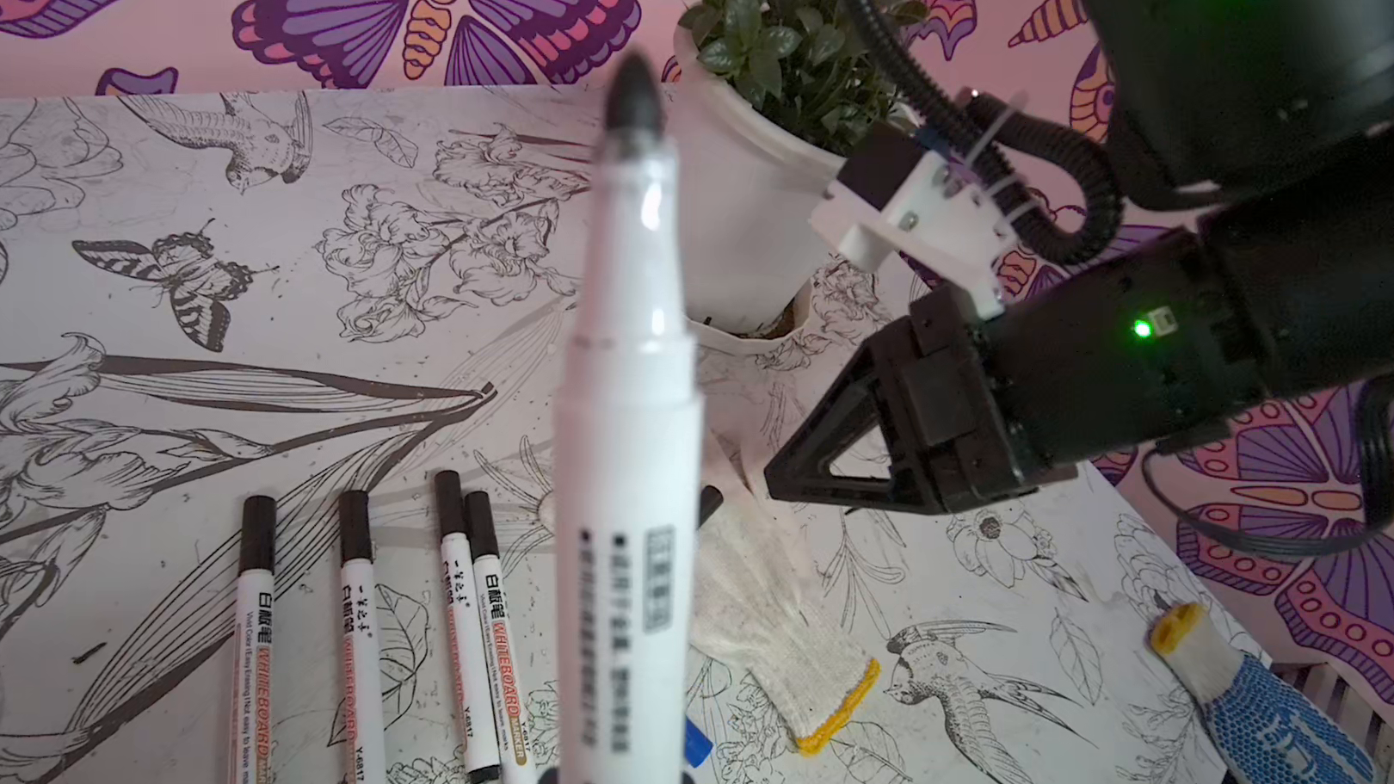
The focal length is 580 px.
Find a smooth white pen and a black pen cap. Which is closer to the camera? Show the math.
Smooth white pen: at (626, 398), depth: about 4.7 cm
Black pen cap: at (259, 506), depth: about 26.1 cm
Depths: 4.7 < 26.1
Answer: smooth white pen
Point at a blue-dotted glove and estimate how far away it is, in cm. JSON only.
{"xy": [1303, 768], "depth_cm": 37.5}
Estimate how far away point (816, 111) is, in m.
0.312
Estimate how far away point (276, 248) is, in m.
0.345
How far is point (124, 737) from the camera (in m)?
0.217
